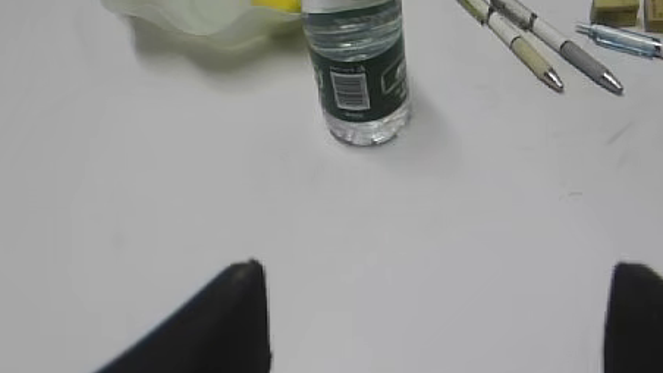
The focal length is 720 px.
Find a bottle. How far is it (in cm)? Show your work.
Position in the image: (351, 0)
Opposite edges: (304, 14), (399, 2)
Apparent size = sqrt((399 - 304)^2 + (14 - 2)^2) = 96 px
Actual size: about 5.4 cm
Distance = focal length * actual size / apparent size = 720 * 5.4 / 96 = 40.5 cm
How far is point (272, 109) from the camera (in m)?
0.498
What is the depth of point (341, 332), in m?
0.382
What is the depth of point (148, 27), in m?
0.568
